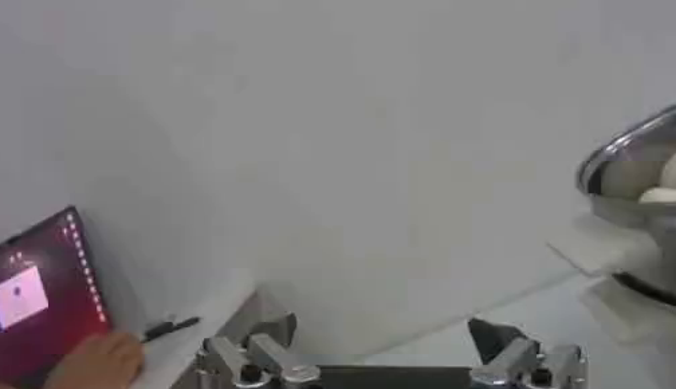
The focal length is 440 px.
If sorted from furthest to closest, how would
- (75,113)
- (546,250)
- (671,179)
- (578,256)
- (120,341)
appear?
(75,113) > (546,250) > (120,341) > (671,179) > (578,256)

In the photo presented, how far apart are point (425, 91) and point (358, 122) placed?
10.5 centimetres

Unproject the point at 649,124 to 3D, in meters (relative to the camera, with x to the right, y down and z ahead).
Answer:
(0.295, -0.067, 0.403)

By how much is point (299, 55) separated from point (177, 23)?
0.188 meters

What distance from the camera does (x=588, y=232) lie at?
309 millimetres

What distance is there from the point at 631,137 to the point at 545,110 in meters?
0.207

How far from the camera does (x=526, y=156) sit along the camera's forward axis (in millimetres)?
617

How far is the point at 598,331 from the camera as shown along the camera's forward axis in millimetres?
502

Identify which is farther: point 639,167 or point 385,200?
point 385,200

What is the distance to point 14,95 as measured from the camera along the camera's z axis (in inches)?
29.60

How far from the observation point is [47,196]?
78.5 centimetres

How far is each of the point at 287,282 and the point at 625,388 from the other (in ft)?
1.616

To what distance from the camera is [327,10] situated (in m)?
0.622

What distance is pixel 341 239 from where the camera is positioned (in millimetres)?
700

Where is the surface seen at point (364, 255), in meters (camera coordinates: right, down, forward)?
(0.042, 0.098, 0.700)

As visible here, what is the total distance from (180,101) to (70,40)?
19.3 cm

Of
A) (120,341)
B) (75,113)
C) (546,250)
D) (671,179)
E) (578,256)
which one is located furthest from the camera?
(75,113)

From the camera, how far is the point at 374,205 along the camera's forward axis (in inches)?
26.66

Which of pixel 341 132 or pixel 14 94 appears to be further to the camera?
pixel 14 94

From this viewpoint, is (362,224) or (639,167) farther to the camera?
(362,224)

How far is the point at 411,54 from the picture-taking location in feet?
2.014

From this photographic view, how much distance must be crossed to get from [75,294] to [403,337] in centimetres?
55.9

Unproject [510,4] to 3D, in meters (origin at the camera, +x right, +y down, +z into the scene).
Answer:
(0.225, -0.247, 0.574)
